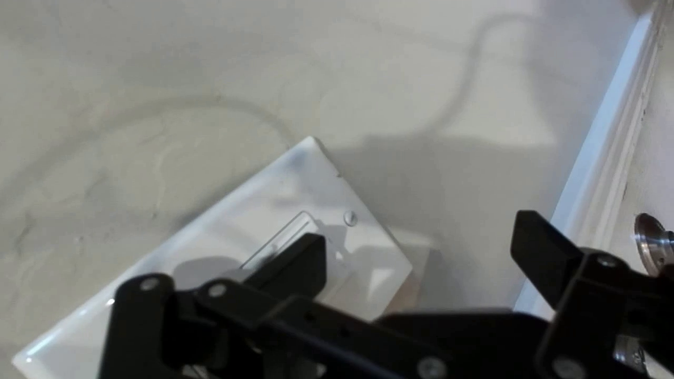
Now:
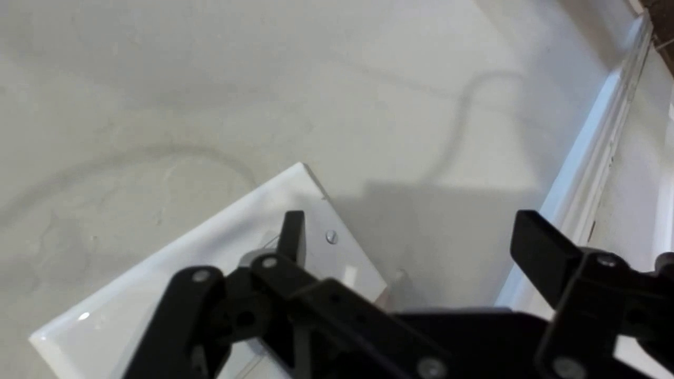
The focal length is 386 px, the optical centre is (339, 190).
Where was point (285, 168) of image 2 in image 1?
[294, 144]
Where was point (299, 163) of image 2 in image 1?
[309, 137]
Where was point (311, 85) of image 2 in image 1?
[317, 47]
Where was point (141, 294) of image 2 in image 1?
hidden
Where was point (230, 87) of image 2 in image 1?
[225, 54]
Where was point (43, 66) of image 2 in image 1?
[2, 39]
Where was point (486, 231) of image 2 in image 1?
[515, 201]
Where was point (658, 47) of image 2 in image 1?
out of view
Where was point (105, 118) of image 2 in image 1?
[82, 98]
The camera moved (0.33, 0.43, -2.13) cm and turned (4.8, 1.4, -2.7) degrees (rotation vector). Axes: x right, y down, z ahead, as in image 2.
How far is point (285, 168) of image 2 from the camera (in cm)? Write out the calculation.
In image 1: (294, 144)
Lens distortion: small
Without the rotation = (294, 144) rotated by (-4.8, -1.4, 2.7) degrees = (286, 174)
Parallax in y = 174 − 168 = 6 px, too small to triangulate
Depth by eye ≈ 19.4 cm
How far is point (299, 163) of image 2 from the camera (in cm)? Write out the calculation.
In image 1: (309, 137)
Lens distortion: small
Without the rotation = (309, 137) rotated by (-4.8, -1.4, 2.7) degrees = (302, 168)
Parallax in y = 168 − 163 = 5 px, too small to triangulate
Depth by eye ≈ 19.7 cm
